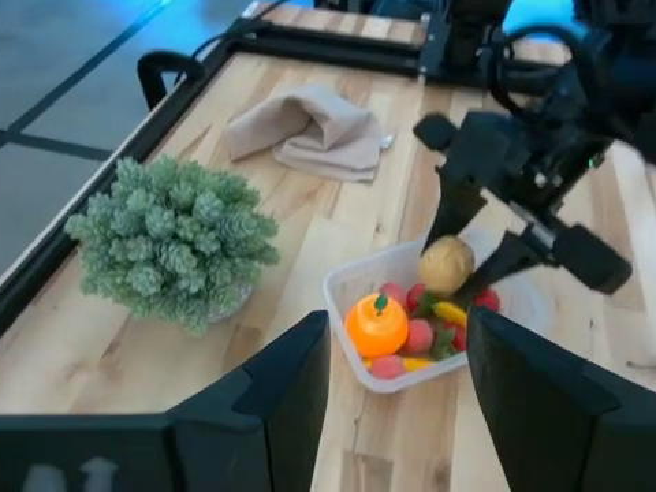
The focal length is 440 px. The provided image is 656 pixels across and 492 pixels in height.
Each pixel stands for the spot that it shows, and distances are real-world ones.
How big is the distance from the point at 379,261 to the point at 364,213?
11.5 cm

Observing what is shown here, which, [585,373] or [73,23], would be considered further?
[73,23]

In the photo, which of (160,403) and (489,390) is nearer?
(489,390)

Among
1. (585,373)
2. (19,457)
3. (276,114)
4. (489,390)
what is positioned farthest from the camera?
(276,114)

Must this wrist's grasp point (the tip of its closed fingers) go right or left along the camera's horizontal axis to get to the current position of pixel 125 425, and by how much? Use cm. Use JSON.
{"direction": "left", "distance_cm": 3.3}

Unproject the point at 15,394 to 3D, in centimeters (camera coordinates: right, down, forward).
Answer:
(-25.6, 12.2, 37.6)

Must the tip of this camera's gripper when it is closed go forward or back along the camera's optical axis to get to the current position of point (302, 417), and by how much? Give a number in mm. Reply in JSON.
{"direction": "back", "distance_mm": 33}

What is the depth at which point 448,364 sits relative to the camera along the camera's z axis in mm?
330

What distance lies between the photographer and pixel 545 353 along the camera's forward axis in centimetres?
7.6

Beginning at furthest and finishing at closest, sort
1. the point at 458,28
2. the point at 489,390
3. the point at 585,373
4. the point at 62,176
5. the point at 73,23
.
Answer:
the point at 73,23 → the point at 62,176 → the point at 458,28 → the point at 489,390 → the point at 585,373

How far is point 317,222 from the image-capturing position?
1.634 ft

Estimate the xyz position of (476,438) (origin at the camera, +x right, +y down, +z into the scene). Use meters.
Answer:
(0.119, 0.154, 0.345)

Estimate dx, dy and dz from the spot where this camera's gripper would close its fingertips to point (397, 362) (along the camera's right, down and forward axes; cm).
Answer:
(3.9, 7.4, 24.7)

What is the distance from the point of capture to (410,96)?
2.168 ft

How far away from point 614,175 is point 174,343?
553 mm

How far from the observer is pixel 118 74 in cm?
243.3

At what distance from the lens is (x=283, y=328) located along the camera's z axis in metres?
0.412

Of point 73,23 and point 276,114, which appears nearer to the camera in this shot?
point 276,114

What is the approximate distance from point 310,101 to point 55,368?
14.79 inches

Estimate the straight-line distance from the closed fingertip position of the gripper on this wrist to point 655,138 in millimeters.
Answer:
194

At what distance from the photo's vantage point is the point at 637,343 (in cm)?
39.4

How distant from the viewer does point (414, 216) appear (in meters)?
0.501

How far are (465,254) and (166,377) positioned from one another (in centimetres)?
26.8

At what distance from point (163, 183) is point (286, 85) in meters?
0.400

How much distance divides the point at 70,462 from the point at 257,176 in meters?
0.523

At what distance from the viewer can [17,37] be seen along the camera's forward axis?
269.3 cm

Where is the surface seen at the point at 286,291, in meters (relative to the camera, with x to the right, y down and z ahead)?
(-0.040, 0.045, 0.438)
